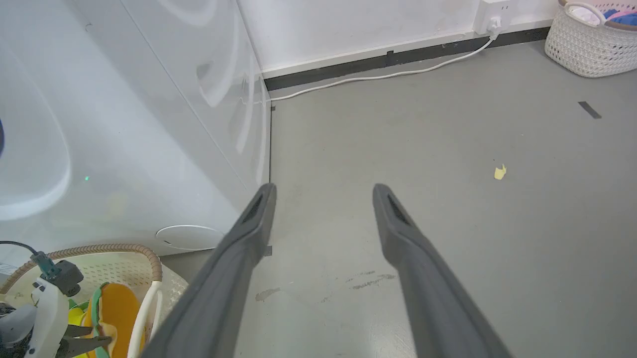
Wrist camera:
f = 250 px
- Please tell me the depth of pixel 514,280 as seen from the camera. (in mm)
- 418 mm
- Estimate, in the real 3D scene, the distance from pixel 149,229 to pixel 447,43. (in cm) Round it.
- 92 cm
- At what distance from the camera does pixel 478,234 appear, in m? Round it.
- 0.47 m
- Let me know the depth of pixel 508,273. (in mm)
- 426 mm
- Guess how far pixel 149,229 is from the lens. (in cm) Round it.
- 40 cm
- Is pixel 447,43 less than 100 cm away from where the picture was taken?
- yep
